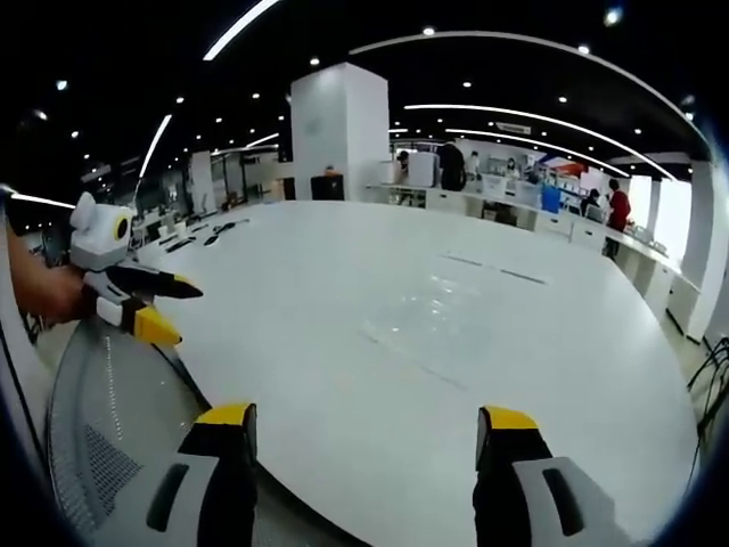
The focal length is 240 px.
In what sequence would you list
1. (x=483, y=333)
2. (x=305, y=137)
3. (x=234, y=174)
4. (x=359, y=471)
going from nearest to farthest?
(x=359, y=471), (x=483, y=333), (x=305, y=137), (x=234, y=174)

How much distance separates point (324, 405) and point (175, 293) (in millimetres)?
230

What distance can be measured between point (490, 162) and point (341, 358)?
21.400ft

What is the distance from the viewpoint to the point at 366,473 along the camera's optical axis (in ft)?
0.535

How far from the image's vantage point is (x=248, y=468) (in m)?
0.060

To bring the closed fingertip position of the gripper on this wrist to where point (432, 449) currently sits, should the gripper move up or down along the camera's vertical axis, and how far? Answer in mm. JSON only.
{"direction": "down", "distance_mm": 87}

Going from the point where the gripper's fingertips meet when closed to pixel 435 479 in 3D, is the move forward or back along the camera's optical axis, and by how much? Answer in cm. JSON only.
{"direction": "forward", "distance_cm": 2.6}

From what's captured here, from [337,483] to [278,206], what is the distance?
1.554 meters

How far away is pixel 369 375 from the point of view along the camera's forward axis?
26.6 cm

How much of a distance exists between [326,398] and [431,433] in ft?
0.375

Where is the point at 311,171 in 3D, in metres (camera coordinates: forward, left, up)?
(2.858, 0.716, 1.623)

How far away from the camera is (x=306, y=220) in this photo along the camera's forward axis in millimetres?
994

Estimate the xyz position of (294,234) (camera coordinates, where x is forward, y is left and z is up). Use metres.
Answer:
(0.796, 0.247, 0.206)

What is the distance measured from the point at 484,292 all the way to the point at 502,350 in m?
0.166

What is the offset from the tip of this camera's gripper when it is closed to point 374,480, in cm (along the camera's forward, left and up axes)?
(3.0, 0.4, -10.1)

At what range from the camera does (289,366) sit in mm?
277

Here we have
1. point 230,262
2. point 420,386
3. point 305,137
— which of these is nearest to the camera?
point 420,386

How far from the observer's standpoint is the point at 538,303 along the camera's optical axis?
14.97 inches

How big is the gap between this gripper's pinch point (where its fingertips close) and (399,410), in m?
0.116

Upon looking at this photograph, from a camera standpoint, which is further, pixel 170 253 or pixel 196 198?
pixel 196 198

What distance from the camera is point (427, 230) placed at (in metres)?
0.803

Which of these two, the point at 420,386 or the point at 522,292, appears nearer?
the point at 420,386

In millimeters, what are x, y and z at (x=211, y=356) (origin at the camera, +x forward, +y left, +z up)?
(284, 219, -89)

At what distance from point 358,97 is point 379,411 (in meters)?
3.283

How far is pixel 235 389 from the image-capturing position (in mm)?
239

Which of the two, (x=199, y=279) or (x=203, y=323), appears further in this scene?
(x=199, y=279)

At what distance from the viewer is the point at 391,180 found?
8.434 ft
